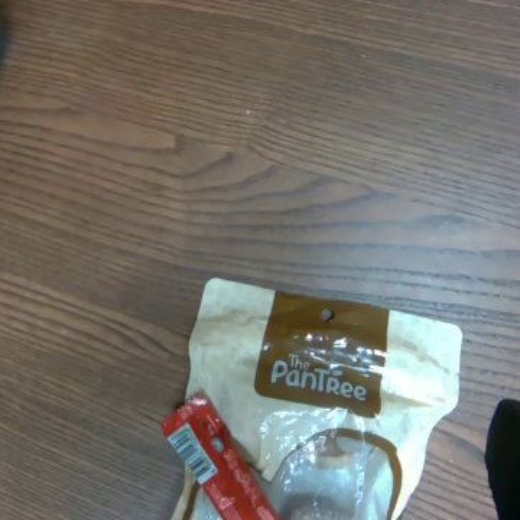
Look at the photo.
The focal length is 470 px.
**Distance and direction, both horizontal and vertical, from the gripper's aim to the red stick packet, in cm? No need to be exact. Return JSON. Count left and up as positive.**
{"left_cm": 2, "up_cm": -14}

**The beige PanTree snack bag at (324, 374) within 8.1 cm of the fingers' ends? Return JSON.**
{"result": false}

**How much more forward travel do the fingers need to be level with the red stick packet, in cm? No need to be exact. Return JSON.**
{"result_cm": 13}

